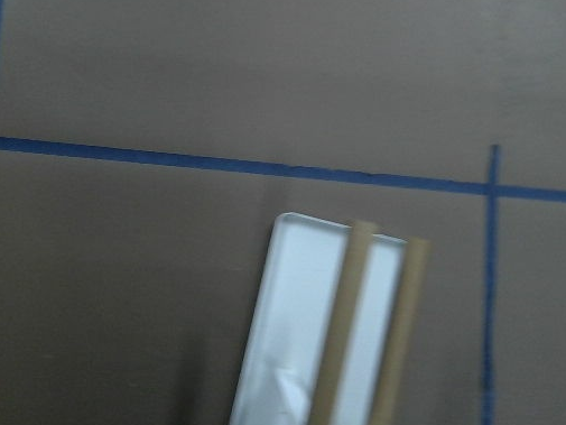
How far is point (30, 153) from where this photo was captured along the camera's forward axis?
40.3 centimetres

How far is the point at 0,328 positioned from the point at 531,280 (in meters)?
0.431

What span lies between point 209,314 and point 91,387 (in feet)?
0.337

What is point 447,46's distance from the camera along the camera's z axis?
0.451 m

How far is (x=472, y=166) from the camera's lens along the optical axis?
44.8 centimetres

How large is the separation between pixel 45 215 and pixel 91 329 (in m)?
0.094

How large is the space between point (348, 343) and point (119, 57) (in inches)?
11.11

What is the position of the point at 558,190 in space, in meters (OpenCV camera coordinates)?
(0.242, -0.020, 0.457)

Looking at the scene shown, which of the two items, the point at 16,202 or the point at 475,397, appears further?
the point at 475,397

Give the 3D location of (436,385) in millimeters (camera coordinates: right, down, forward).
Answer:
(127, 143, 434)

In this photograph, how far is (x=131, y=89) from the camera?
0.415 m

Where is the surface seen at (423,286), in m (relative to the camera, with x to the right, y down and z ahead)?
(0.117, 0.062, 0.437)

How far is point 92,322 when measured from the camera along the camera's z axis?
1.317ft

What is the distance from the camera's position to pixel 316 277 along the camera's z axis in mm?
424

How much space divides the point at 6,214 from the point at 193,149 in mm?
150

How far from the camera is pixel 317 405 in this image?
31.5 cm

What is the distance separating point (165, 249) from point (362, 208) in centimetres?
16.4

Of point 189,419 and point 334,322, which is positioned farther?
point 189,419

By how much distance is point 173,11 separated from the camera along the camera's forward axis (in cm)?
42.2

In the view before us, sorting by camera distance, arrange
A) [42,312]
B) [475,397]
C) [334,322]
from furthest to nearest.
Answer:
[475,397] → [42,312] → [334,322]

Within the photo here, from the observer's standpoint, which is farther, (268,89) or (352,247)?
(268,89)

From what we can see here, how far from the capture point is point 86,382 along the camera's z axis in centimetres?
39.9

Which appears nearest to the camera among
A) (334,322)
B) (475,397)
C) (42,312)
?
(334,322)
